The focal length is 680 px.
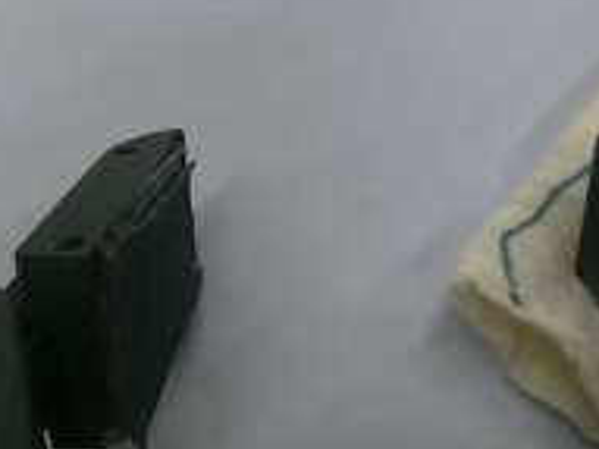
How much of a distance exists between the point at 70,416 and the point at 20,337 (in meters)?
0.010

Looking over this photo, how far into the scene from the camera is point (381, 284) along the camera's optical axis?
10.8 centimetres

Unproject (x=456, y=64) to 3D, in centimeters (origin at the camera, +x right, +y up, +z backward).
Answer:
(3.0, 3.0, -12.6)

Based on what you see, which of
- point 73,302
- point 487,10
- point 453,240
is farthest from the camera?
point 487,10

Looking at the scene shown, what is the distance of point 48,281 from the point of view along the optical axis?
6.8cm

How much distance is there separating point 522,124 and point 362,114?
0.029 metres

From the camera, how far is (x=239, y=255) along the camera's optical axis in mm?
110

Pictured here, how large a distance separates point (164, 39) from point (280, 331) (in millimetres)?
61

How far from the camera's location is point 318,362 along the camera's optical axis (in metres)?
0.102

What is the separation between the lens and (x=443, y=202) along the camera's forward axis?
0.114m

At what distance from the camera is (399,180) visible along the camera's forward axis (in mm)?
115

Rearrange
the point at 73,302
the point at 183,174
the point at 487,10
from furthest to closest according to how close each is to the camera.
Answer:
the point at 487,10 > the point at 183,174 > the point at 73,302

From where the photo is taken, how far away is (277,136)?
119 mm

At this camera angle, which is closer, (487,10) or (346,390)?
(346,390)

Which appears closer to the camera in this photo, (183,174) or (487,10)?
(183,174)

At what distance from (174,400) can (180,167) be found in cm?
3.4

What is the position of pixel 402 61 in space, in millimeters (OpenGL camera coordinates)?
(20, 31, -126)

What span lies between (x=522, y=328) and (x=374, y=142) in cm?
4.2

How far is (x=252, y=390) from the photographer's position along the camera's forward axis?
0.330 ft

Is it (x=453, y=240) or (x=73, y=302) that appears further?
(x=453, y=240)

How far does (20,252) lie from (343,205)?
58 millimetres

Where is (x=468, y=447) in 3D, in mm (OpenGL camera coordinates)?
(24, -32, -97)

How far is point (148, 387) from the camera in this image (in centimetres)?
7.7
